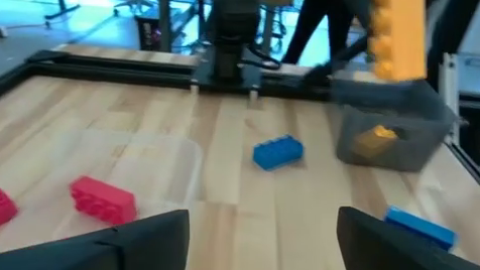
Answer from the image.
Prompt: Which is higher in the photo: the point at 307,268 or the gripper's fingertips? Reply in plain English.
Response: In the photo, the gripper's fingertips appear higher than the point at 307,268.

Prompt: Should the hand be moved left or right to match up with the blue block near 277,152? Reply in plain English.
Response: The answer is right.

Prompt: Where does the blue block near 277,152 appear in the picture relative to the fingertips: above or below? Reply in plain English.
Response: In the picture, the blue block near 277,152 is above the fingertips.

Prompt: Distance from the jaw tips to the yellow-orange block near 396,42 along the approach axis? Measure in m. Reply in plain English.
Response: The yellow-orange block near 396,42: 0.117 meters.

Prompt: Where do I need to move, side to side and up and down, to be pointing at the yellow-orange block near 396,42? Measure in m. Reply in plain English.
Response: Slide 0.090 meters to the right and 0.059 meters up.

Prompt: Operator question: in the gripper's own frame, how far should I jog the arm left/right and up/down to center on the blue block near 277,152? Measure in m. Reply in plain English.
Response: To center the blue block near 277,152 on the tool axis, the gripper moves 0.047 meters to the right and 0.074 meters down.

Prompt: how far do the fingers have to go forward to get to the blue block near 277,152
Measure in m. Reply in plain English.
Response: 0.313 meters along the approach axis.

